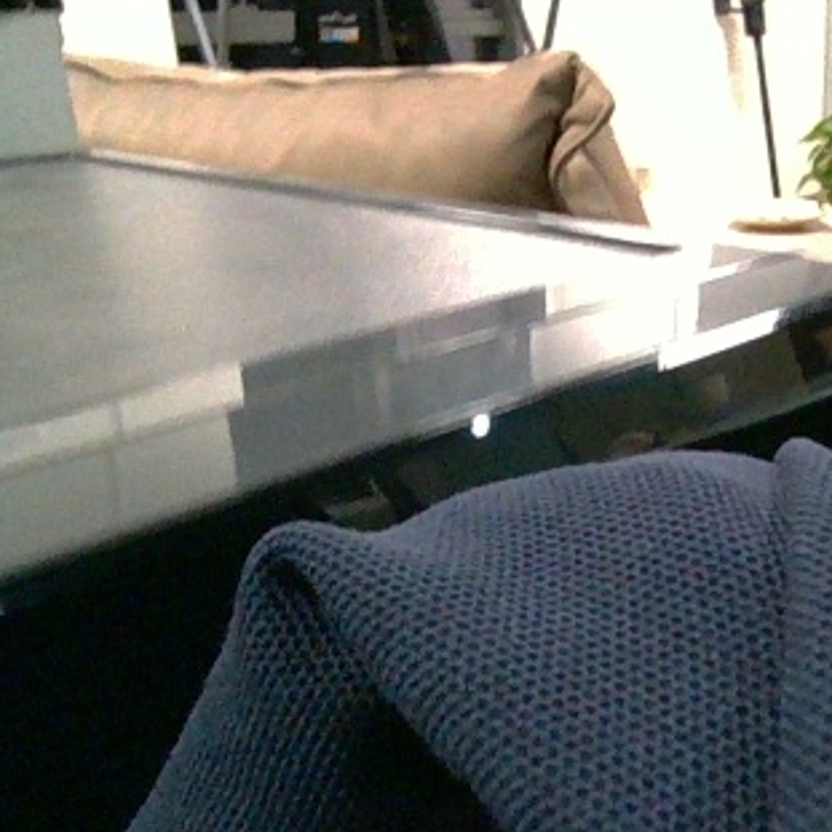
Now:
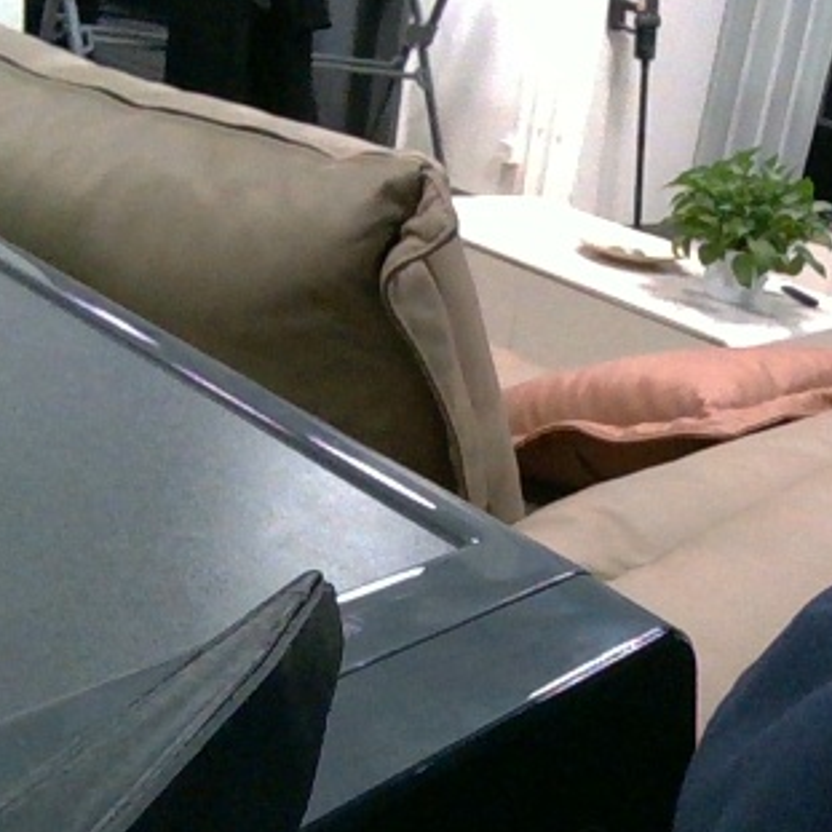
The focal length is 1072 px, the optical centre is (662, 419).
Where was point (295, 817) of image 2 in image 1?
on the gripper
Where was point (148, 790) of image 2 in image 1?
on the gripper
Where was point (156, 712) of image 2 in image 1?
on the gripper
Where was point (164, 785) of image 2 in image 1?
on the gripper
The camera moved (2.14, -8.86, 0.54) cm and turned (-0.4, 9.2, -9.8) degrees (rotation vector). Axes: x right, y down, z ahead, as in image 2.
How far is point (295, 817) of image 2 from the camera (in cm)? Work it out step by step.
Same point in image 1: it moves with the camera, so can't triangulate
Depth by eye ≈ 9.2 cm
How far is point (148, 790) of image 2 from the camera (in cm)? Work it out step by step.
Same point in image 1: it moves with the camera, so can't triangulate
Depth by eye ≈ 7.0 cm
